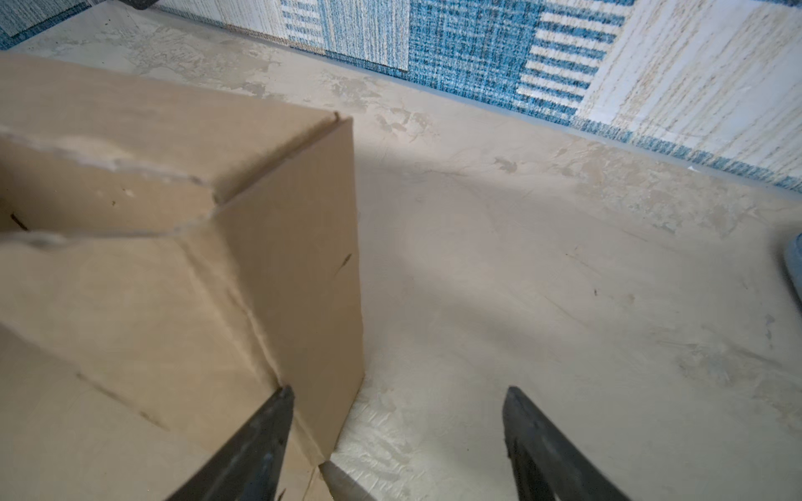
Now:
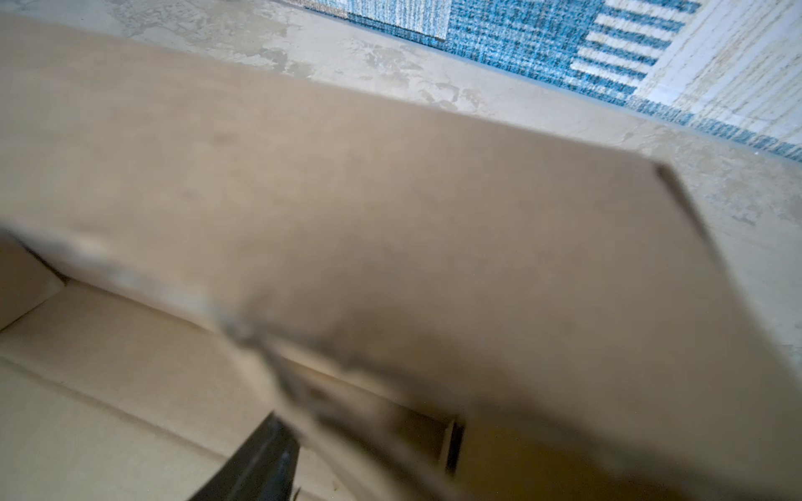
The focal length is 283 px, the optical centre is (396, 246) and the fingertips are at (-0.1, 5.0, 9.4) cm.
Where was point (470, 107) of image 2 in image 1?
[418, 128]
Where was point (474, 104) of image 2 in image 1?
[422, 125]
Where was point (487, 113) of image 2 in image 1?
[433, 134]
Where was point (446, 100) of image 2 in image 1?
[397, 123]
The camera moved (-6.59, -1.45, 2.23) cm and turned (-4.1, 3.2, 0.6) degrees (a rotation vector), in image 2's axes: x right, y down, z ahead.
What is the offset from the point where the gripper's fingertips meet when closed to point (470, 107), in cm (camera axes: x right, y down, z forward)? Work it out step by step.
Same point in image 1: (418, 128)
Lens distortion: small
Without the rotation = (418, 128) rotated by (4.1, -3.2, -0.6) degrees = (401, 104)
Parallax in x = 401 - 470 = -69 px
Pixels from centre = 401 - 396 = 5 px
Depth = (focal length * move right - pixels from centre * move ahead) / parallax = (283 * (-6.59) - 5 * 2.23) / (-69) = (-1864.97 - 11.15) / (-69) = -1876.12 / (-69) = 27.2 cm
Right of the camera ≈ 7.1 cm
Down from the camera ≈ -12.6 cm
Offset = (right, down, depth) - fingertips = (7.1, -12.6, 27.2) - (-0.1, 5.0, 9.4) = (7.2, -17.6, 17.8) cm
Between the fingers? no
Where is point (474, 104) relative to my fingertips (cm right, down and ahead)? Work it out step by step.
Same point in image 1: (422, 125)
Lens distortion: small
Without the rotation = (422, 125) rotated by (4.1, -3.2, -0.6) degrees = (405, 101)
Parallax in x = 405 - 474 = -69 px
Pixels from centre = 405 - 396 = 9 px
Depth = (focal length * move right - pixels from centre * move ahead) / parallax = (283 * (-6.59) - 9 * 2.23) / (-69) = (-1864.97 - 20.07) / (-69) = -1885.04 / (-69) = 27.3 cm
Right of the camera ≈ 7.5 cm
Down from the camera ≈ -12.9 cm
Offset = (right, down, depth) - fingertips = (7.5, -12.9, 27.3) - (-0.1, 5.0, 9.4) = (7.6, -17.9, 17.9) cm
Between the fingers? no
